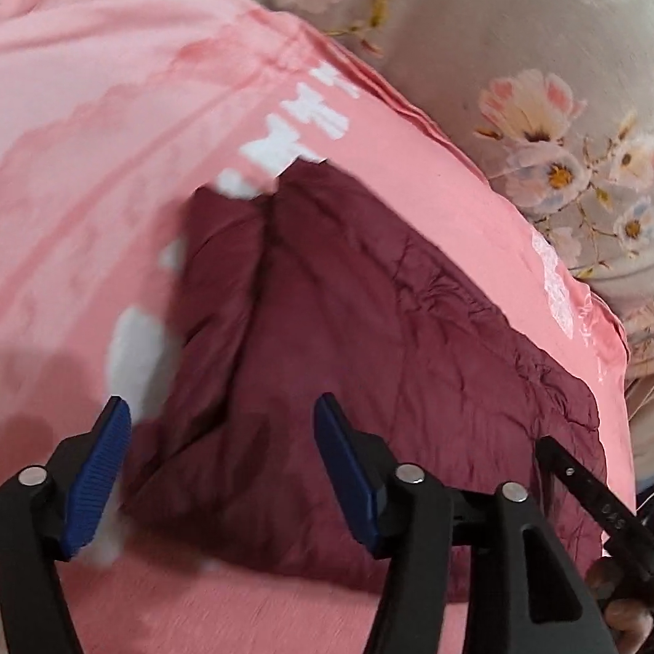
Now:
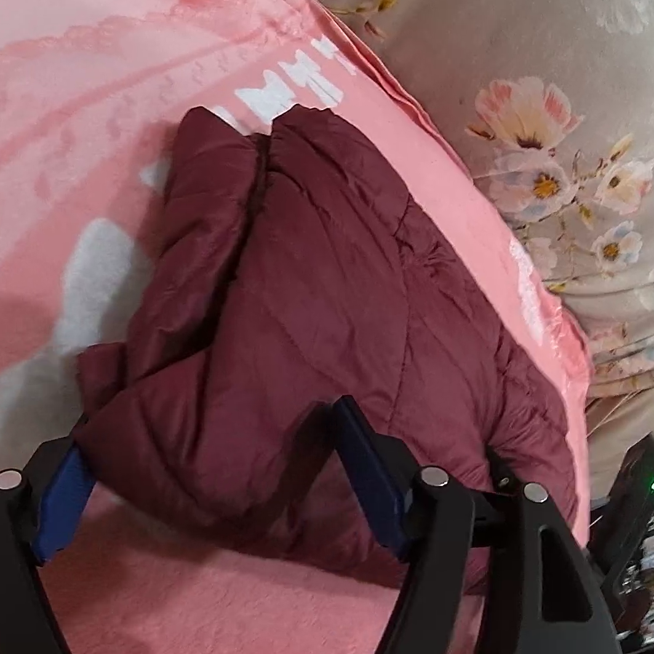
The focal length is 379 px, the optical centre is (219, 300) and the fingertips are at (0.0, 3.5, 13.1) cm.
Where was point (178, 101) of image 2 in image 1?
[188, 171]
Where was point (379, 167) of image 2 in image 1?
[376, 214]
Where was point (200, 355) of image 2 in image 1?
[219, 433]
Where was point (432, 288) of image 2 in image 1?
[433, 322]
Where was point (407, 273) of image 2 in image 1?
[405, 317]
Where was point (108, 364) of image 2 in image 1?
[149, 438]
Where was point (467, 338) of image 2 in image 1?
[475, 359]
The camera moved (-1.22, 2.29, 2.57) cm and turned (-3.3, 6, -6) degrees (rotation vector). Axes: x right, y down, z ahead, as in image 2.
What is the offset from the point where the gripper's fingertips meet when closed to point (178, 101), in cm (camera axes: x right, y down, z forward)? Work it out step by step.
In image 1: (188, 171)
Lens distortion: too large to triangulate
Depth by eye ≈ 23.2 cm
Right of the camera ≈ -2.8 cm
Down from the camera ≈ -13.6 cm
From the fingertips = (right, down, depth) − fingertips = (-2.8, -13.6, 23.2) − (0.0, 3.5, 13.1) = (-2.8, -17.1, 10.1) cm
Between the fingers? no
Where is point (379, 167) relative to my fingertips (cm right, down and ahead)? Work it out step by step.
In image 1: (376, 214)
Lens distortion: too large to triangulate
Depth by eye ≈ 21.6 cm
Right of the camera ≈ 10.2 cm
Down from the camera ≈ -8.5 cm
From the fingertips = (right, down, depth) − fingertips = (10.2, -8.5, 21.6) − (0.0, 3.5, 13.1) = (10.2, -12.0, 8.5) cm
Between the fingers? no
